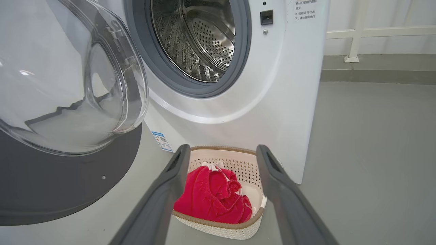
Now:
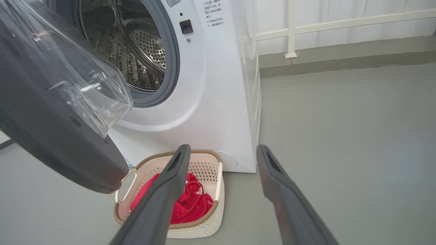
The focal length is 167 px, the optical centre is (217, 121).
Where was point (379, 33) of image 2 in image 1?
out of view
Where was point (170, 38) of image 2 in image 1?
[245, 29]
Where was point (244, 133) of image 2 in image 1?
[302, 141]
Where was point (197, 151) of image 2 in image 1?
[242, 150]
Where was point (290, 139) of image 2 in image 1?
[343, 154]
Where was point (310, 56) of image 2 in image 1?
[374, 63]
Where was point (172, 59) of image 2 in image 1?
[241, 51]
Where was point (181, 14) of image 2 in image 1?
[264, 3]
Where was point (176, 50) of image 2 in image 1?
[248, 42]
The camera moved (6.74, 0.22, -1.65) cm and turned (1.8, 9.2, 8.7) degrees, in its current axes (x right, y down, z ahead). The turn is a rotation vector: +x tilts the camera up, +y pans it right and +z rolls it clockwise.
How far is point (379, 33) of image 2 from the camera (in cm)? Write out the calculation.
In image 1: out of view, so can't triangulate
Estimated depth ≈ 87.0 cm
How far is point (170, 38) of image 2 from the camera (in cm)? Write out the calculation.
In image 1: (245, 29)
Lens distortion: small
Corrected for the turn = (245, 29) rotated by (-1.8, -9.2, -8.7) degrees = (204, 35)
Disparity in x = 204 - 170 = 34 px
Pixels from centre = 204 - 217 = -13 px
Depth = (focal length × move right - pixels from centre × move ahead) / disparity = (167 × 6.74 - (-13) × (-1.65)) / 34 = (1125.58 - 21.45) / 34 = 1104.13 / 34 = 32.5 cm
